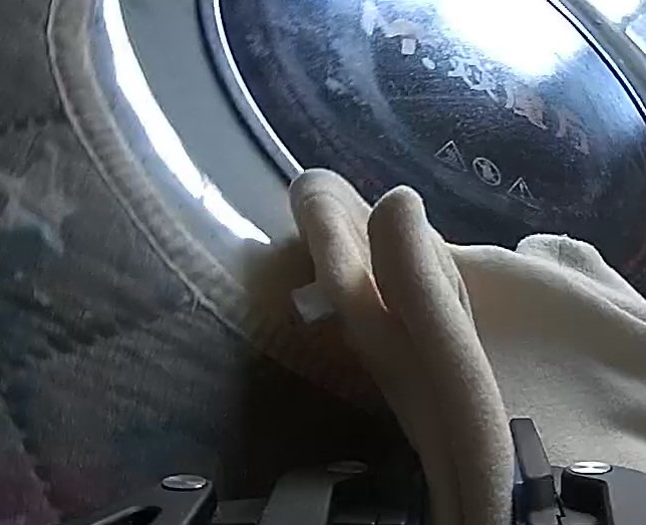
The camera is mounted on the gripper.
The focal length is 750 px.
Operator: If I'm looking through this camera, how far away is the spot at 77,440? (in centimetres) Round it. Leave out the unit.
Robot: 14
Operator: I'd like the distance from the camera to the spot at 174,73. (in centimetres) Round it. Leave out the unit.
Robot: 21
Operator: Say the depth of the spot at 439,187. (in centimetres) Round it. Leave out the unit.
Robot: 24
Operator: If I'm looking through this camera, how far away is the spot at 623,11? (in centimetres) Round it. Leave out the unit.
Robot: 41
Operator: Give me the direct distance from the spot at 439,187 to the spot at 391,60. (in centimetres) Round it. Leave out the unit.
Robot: 6
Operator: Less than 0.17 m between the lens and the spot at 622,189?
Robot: No.
